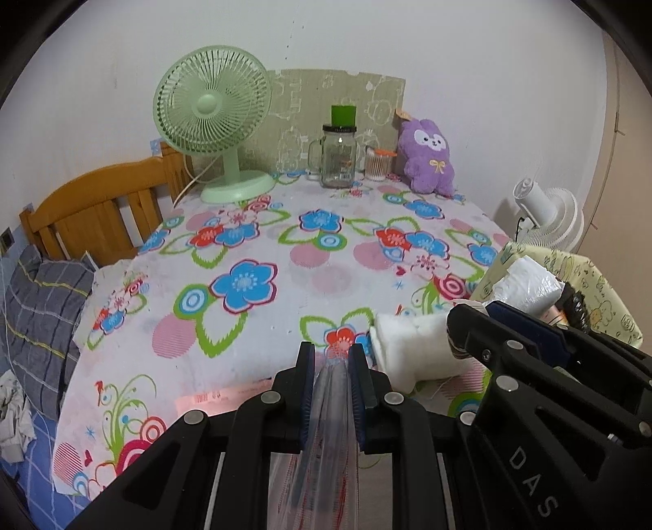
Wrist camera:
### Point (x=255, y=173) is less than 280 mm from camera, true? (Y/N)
N

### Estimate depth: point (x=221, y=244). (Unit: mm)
352 mm

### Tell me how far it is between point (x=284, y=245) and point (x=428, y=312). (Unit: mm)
214 mm

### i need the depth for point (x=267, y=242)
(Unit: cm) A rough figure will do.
36 cm

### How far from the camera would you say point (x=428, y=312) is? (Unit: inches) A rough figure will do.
10 in

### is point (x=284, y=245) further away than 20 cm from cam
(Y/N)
Y

